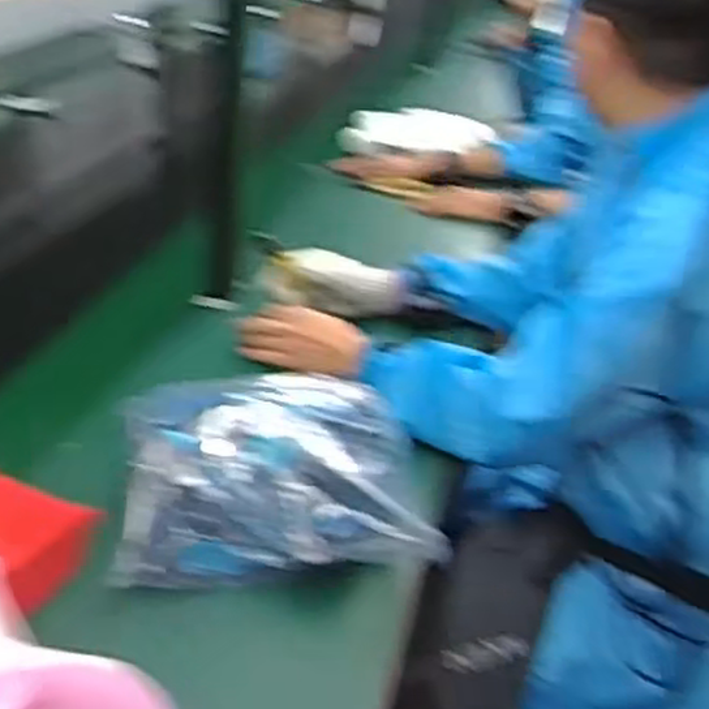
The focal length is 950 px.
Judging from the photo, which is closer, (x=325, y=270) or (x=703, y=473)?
(x=703, y=473)

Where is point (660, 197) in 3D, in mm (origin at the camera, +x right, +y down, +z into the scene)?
(299, -150, 1004)

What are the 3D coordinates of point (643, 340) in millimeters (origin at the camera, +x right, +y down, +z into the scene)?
(273, -9, 947)

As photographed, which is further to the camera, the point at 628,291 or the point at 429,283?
the point at 429,283

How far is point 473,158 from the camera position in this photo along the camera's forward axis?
1905 mm

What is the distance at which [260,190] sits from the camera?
185.0 cm

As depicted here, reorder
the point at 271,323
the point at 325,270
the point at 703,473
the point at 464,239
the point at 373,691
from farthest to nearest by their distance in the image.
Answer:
the point at 464,239 → the point at 325,270 → the point at 271,323 → the point at 703,473 → the point at 373,691

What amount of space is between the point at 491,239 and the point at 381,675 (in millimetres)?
1123

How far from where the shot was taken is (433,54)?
2655 millimetres

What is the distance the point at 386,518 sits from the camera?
0.78 metres

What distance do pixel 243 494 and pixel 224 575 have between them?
70mm

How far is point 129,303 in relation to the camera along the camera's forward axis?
4.223ft

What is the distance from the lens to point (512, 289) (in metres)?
1.27

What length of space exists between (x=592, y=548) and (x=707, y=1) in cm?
57.3

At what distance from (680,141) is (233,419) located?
1.729 ft

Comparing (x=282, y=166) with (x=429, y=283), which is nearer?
(x=429, y=283)

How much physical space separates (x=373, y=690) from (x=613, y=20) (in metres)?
0.73

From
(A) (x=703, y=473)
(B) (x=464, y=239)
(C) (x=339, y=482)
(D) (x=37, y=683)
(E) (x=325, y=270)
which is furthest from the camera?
(B) (x=464, y=239)

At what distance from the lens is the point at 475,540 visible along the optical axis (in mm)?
1281

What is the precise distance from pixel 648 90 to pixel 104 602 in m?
0.74

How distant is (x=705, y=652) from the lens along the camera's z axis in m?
1.05

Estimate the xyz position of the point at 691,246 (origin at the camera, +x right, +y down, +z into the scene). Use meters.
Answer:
(0.315, -0.096, 0.955)

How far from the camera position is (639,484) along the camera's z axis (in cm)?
104.7
